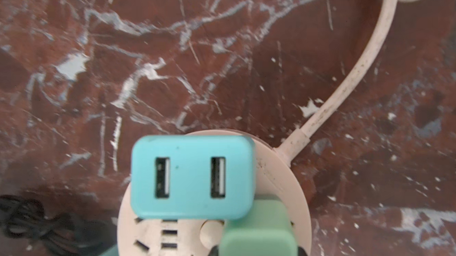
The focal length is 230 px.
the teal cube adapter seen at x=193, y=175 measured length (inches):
1.6
